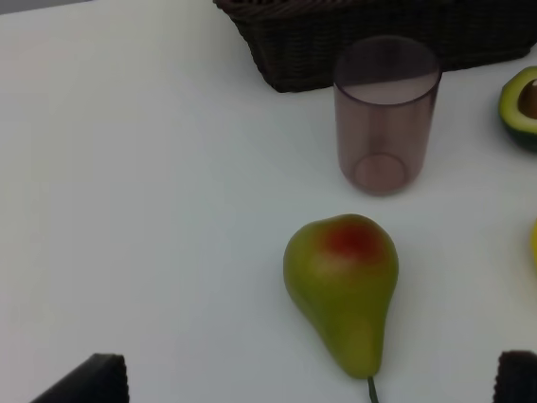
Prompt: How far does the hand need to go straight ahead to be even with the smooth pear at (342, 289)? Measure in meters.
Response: Around 0.191 m forward.

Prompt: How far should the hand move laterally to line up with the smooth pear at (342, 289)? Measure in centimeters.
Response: Probably 2.4 cm right.

